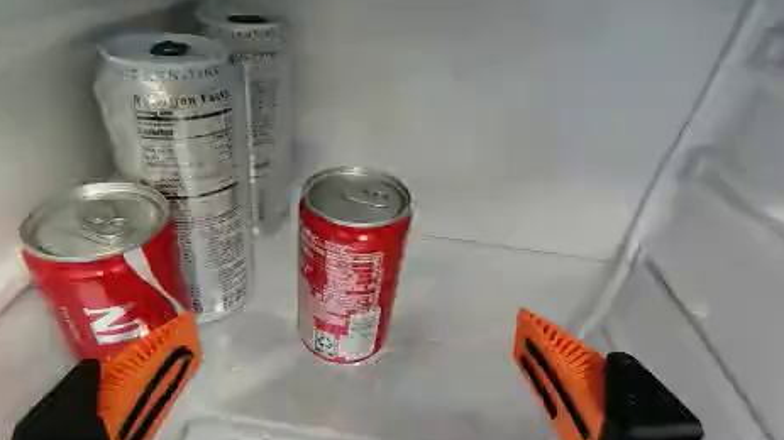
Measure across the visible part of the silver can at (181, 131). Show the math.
Real size: about 16.3 cm
Opposite edges: (152, 33), (234, 311)
Size in pixels = sqrt((234 - 152)^2 + (311 - 33)^2) = 290 px
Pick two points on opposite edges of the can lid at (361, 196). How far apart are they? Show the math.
Real size: about 5.4 cm
Opposite edges: (302, 196), (410, 196)
Size in pixels = 410 - 302 = 108 px
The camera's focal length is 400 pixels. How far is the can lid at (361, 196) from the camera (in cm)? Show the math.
Depth = focal length * real size / size in pixels = 400 * 5.4 / 108 = 20.0 cm
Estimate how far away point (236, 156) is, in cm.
20.6
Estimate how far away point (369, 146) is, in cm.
33.0
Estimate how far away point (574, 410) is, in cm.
13.1
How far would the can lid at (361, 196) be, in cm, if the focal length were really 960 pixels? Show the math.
Depth = focal length * real size / size in pixels = 960 * 5.4 / 108 = 48.0 cm
